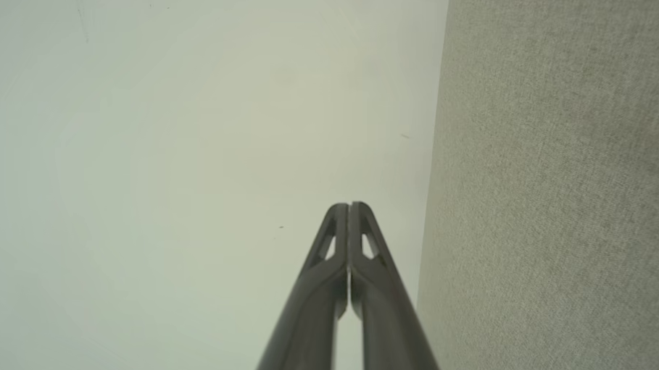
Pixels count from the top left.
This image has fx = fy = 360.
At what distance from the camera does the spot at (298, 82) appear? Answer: The spot at (298, 82) sits about 59.5 cm away.
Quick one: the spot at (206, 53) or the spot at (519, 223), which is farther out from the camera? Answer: It's the spot at (206, 53).
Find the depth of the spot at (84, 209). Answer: Roughly 62.8 cm.
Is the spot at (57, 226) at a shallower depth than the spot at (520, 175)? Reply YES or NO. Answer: NO
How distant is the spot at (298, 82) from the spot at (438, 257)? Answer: About 36.7 cm.
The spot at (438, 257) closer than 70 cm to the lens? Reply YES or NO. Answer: YES
